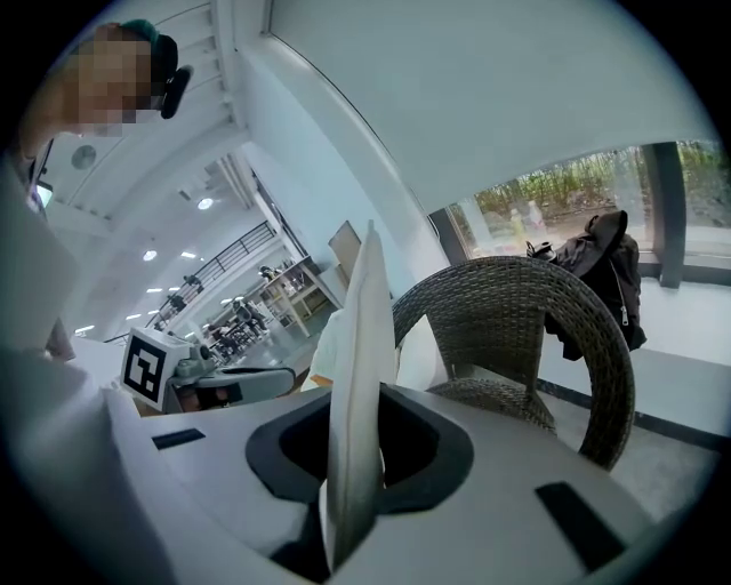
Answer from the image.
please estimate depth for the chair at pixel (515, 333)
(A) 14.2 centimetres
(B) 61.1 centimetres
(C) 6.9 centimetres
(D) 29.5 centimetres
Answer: D
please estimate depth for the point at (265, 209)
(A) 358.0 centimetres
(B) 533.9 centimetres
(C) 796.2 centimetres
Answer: B
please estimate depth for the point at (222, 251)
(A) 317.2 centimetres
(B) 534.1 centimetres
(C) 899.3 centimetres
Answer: B
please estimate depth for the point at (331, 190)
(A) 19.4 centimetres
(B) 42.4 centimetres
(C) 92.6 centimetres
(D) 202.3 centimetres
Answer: C
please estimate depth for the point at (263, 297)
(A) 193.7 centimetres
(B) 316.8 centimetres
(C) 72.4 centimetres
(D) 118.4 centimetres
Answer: B
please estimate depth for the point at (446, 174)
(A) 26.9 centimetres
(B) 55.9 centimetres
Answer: B
